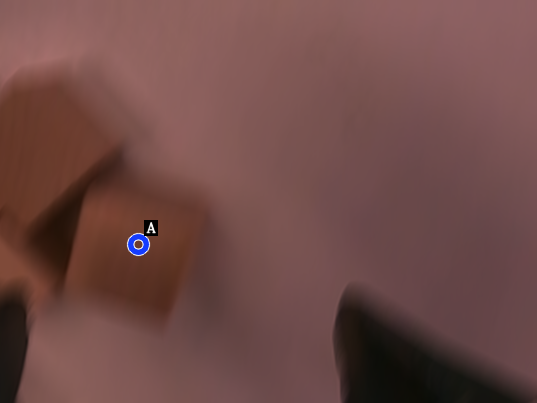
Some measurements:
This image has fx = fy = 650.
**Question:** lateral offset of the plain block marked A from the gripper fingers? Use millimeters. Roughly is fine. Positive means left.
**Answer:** 12

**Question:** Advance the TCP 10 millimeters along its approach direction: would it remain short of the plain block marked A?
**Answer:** yes

